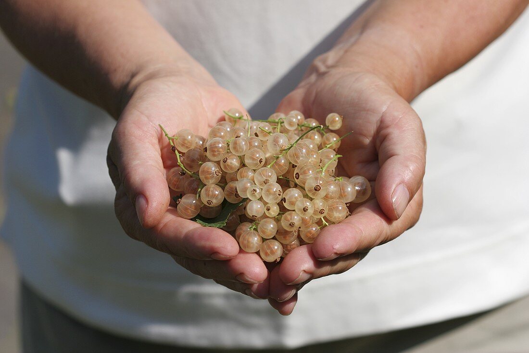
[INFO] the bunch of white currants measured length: 12.7 centimeters
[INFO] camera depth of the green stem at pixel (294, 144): 46.7 centimeters
